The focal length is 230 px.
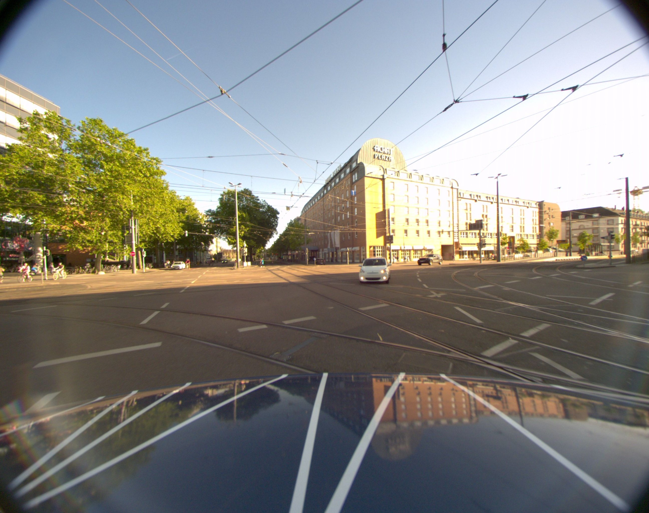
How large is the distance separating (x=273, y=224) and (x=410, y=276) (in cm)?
5621

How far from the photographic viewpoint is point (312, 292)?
1103 cm

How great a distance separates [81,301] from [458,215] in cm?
7326

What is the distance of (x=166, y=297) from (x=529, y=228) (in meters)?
105

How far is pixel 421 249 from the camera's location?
5717cm

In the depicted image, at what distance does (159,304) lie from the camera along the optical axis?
8998 mm

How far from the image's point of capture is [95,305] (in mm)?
9048

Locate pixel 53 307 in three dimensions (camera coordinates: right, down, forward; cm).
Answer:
(-1044, 187, 875)

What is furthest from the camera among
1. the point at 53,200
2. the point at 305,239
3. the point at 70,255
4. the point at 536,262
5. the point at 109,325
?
the point at 70,255

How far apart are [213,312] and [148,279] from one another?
59.2 feet

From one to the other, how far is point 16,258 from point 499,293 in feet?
266

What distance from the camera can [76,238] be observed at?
1114 inches

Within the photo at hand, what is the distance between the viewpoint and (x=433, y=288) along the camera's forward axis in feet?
36.9

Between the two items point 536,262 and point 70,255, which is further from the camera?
point 70,255

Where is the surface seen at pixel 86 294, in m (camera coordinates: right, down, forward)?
(-12.91, 1.88, 12.28)

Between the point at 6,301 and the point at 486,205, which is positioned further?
the point at 486,205

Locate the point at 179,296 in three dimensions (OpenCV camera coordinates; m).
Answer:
(-7.04, 1.77, 10.94)

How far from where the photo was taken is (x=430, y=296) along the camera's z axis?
8.87 meters

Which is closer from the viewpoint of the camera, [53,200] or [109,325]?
[109,325]

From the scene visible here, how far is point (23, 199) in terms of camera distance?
24464 millimetres

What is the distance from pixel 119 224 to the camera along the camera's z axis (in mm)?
35952

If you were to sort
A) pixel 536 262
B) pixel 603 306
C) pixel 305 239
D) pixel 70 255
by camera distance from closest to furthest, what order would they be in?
pixel 603 306 → pixel 536 262 → pixel 305 239 → pixel 70 255

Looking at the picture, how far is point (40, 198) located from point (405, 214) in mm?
58863
